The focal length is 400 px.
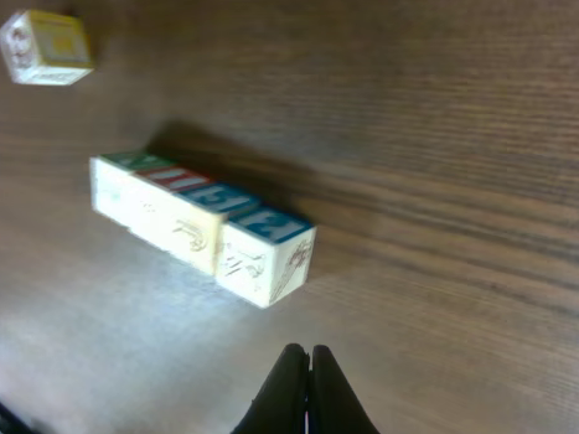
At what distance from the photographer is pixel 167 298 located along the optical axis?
0.258 m

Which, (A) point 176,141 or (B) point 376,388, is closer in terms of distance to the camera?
(B) point 376,388

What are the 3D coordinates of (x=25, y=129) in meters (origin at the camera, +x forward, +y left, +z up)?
(0.309, 0.199, 0.066)

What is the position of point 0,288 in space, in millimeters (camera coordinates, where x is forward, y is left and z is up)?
(416, 293, -72)

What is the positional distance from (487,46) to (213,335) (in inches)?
7.94

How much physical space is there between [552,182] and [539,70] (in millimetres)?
36

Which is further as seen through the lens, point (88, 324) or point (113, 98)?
point (88, 324)

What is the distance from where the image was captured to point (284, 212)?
0.618 ft

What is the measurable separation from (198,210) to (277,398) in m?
0.117

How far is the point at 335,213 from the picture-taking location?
0.570 ft

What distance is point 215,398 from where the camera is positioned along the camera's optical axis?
25.6cm

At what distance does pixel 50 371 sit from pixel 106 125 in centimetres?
27.9

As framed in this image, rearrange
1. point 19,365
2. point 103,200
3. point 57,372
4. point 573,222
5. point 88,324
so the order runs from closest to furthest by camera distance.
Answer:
1. point 573,222
2. point 103,200
3. point 88,324
4. point 57,372
5. point 19,365

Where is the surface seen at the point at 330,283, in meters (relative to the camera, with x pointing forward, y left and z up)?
(0.184, -0.019, -0.030)

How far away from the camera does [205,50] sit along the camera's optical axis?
193 mm

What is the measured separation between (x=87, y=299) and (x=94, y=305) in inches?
0.40

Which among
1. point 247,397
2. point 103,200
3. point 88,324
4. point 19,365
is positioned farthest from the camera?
point 19,365

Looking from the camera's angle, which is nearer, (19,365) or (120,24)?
(120,24)

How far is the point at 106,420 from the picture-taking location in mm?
355

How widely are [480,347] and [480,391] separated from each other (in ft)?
0.063

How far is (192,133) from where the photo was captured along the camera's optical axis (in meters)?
0.210

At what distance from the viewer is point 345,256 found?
176 mm

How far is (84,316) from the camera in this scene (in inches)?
12.93
